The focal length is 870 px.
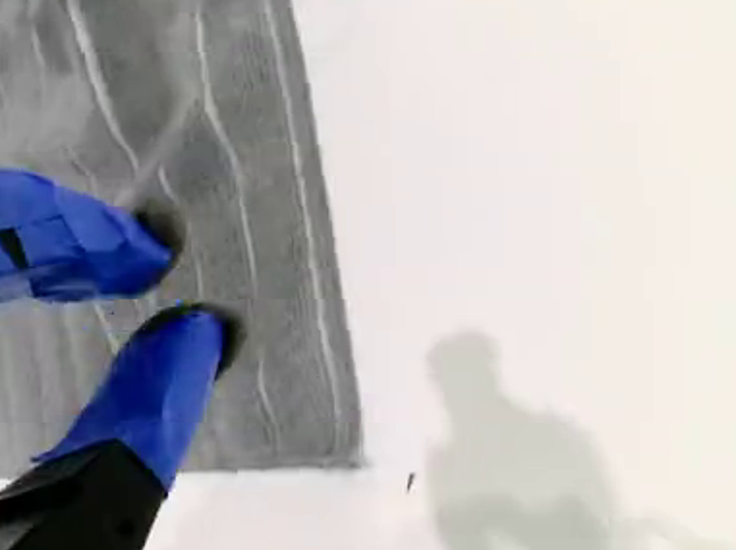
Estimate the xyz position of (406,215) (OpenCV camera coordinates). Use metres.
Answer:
(0.010, -0.015, 0.220)

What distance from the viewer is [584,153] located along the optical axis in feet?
0.665

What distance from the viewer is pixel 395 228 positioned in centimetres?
22.1

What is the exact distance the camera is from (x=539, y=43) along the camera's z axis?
0.208 meters

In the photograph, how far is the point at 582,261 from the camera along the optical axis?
20.1 cm

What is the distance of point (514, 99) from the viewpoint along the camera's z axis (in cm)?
21.0

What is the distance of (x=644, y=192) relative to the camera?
19.5cm

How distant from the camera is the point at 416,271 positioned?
0.220 meters

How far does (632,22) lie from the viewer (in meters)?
0.197

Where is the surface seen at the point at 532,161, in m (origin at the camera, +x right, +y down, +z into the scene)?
(0.038, -0.027, 0.209)

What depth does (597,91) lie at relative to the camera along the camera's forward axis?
201mm
